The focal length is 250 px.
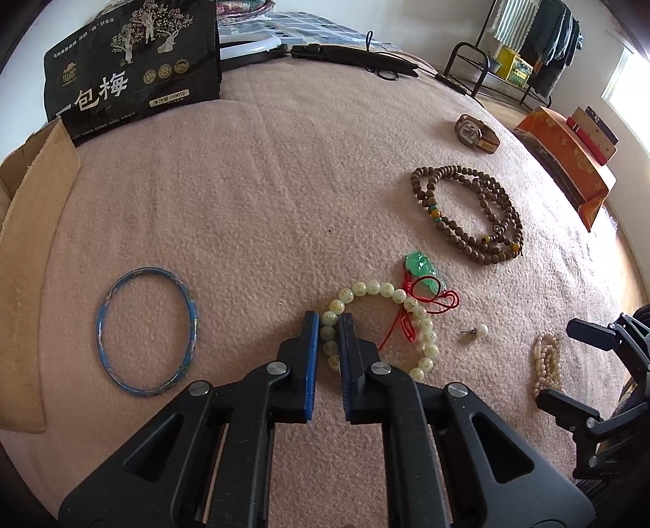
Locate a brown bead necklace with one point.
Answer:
[466, 213]

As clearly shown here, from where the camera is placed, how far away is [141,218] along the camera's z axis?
0.440ft

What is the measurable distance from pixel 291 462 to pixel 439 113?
0.374 m

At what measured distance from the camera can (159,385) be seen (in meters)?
0.091

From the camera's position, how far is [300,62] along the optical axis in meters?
0.298

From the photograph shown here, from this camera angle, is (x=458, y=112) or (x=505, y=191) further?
(x=458, y=112)

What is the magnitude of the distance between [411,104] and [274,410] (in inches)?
13.38

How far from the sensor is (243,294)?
0.399ft

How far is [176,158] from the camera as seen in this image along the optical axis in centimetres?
16.4

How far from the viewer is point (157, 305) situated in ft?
0.362

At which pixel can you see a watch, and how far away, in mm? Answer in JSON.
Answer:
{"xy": [477, 129], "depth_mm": 219}

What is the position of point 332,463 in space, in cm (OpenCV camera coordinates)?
(0.3, 9.6, 8.7)

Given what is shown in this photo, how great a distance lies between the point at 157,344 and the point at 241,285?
0.185ft

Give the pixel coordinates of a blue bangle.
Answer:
(146,329)

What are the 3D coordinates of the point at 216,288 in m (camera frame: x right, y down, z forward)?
(-0.056, 0.017, 0.121)

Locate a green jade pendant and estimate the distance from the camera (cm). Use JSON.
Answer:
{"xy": [422, 272], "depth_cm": 14.1}

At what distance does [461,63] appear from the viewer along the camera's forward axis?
1.399 metres

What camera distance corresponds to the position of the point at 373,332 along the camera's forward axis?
0.399 ft

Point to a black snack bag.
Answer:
[134, 68]

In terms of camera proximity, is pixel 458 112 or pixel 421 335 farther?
pixel 458 112

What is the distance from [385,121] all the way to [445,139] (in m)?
0.070

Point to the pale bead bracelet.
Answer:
(387, 291)

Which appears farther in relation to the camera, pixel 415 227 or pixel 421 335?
pixel 415 227
